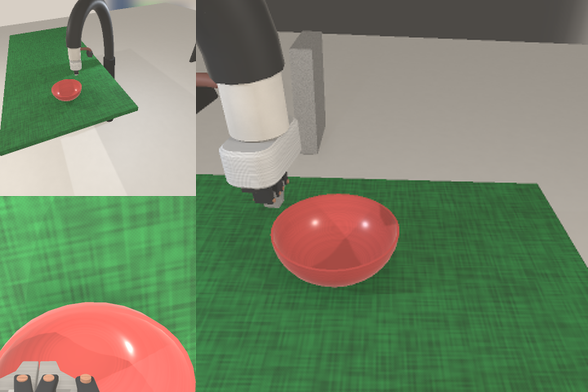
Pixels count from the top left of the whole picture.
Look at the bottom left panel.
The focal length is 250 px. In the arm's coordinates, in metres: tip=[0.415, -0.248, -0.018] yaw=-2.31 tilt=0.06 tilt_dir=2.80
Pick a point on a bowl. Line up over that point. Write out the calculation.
Bowl: pixel (106, 352)
Spot straight below the gripper: (44, 317)
Error right in the picture ≈ 0.057 m
Error up in the picture ≈ -0.052 m
Picture right, in the arm's axes = (cos(yaw), sin(yaw)) = (cos(-2.31), sin(-2.31)) = (-0.674, -0.739)
Picture up, in the arm's axes = (-sin(yaw), cos(yaw)) = (0.739, -0.674)
Move = error right · picture right + error up · picture up = 0.057 · (-0.674, -0.739) + (-0.052) · (0.739, -0.674) = (-0.077, -0.007) m
Target = tip + move = (0.415, -0.248) + (-0.077, -0.007) = (0.338, -0.255) m
Distance to move = √((-0.077)² + (-0.007)²) = 0.077 m
Lined up before the move (within 0.02 m)? 0.077 ≥ 0.02, so no
